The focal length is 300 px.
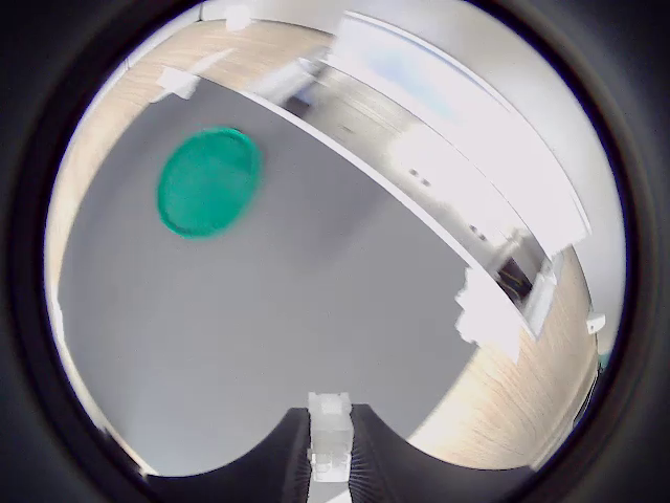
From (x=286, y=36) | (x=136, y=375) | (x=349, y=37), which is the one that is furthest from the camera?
(x=286, y=36)

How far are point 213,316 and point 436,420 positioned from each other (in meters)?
0.180

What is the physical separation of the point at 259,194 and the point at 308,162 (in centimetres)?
4.0

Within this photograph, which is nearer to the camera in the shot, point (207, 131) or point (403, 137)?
point (207, 131)

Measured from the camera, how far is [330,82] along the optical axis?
0.241 meters

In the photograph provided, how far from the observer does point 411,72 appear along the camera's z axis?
19.3 centimetres

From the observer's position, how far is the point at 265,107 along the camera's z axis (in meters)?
0.201

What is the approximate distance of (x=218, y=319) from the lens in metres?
0.173

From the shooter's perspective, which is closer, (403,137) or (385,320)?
(385,320)

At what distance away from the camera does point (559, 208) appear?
0.594ft

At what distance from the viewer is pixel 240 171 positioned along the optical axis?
0.187m

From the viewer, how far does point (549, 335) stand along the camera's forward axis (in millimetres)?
206

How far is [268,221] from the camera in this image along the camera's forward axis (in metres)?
0.187

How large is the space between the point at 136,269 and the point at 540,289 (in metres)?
0.361

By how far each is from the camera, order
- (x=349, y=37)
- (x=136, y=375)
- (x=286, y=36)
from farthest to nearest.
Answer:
(x=286, y=36) → (x=349, y=37) → (x=136, y=375)

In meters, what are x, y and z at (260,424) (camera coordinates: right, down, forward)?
(-0.054, 0.115, 0.165)

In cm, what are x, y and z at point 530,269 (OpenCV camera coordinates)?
(20.3, 1.0, 24.3)

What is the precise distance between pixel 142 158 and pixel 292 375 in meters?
0.219

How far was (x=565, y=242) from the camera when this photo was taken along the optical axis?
0.198 metres

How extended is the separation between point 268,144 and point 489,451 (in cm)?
35.4

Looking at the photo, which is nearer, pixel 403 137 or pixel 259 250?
pixel 259 250

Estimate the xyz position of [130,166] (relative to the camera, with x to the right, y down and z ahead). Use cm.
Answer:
(-19.1, -8.6, 17.7)
